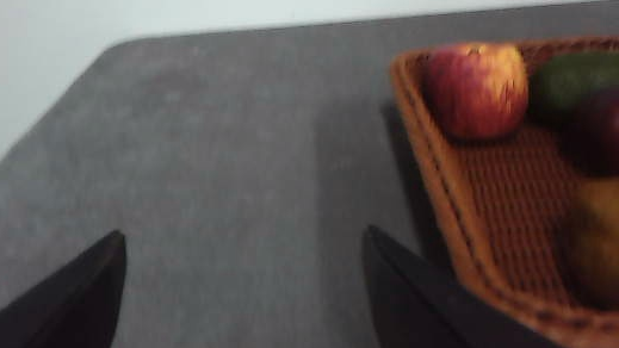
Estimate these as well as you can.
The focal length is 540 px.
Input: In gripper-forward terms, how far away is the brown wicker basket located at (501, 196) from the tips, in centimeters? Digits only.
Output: 20.1
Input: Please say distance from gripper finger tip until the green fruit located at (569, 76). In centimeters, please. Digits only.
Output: 34.8
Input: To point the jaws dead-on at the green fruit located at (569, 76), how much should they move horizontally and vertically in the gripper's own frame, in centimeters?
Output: 22.6 right; 3.8 down
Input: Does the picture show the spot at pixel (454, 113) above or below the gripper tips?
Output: Above.
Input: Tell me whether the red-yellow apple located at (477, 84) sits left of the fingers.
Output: No.
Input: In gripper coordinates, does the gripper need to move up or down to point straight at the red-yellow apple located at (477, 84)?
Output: down
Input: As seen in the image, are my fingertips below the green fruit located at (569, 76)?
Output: Yes.
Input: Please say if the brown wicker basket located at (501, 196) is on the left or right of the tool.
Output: right
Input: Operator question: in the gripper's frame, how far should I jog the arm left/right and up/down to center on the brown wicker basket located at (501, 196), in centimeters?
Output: 16.1 right; 9.9 down
